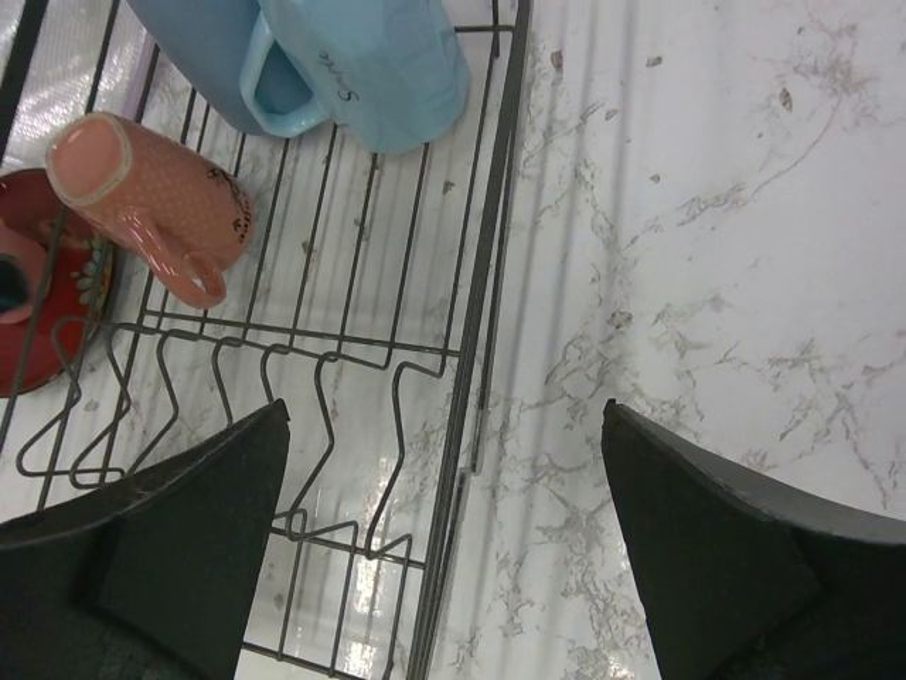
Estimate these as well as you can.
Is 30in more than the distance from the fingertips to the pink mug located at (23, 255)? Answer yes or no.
Yes.

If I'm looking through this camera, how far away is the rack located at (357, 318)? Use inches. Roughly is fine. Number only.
13

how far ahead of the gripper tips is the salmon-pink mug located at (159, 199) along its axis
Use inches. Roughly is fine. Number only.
6

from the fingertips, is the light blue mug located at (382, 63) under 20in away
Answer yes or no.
Yes.

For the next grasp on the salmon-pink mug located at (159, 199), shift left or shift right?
left

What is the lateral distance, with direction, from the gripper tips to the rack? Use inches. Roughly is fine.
left: 2

